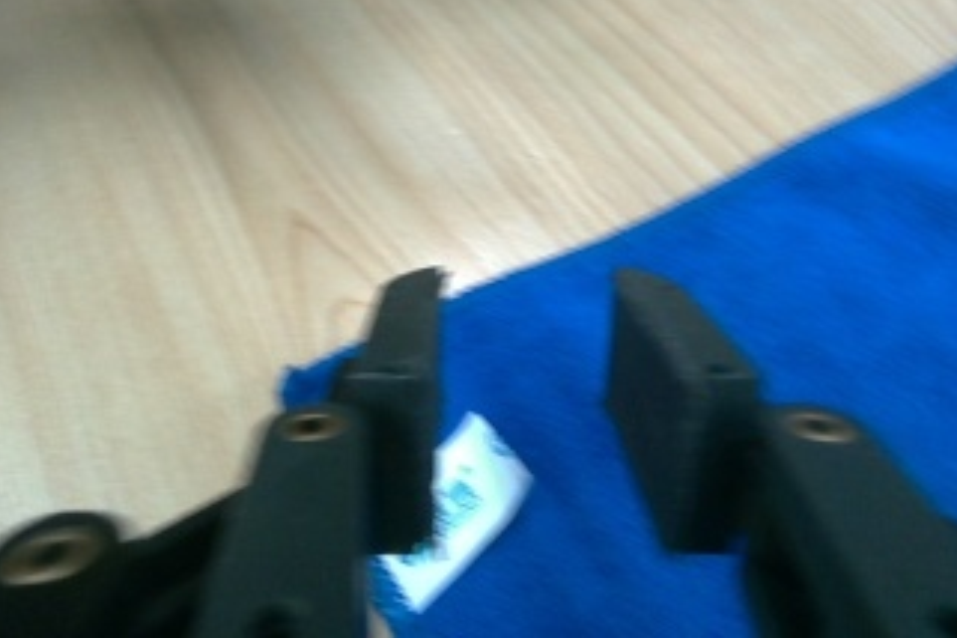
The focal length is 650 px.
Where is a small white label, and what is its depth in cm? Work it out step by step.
Position in the image: (481, 472)
Endpoints: (397, 581), (505, 446)
Size in pixels = √((505 - 397)² + (581 - 446)²) = 173 px
True size ≈ 3.5 cm
Distance = focal length · true size / size in pixels = 650 · 3.5 / 173 = 13.2 cm
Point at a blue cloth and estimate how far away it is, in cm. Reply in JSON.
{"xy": [892, 257], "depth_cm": 16.8}
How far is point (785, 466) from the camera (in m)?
0.061
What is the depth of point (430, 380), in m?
0.074
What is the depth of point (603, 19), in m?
0.220
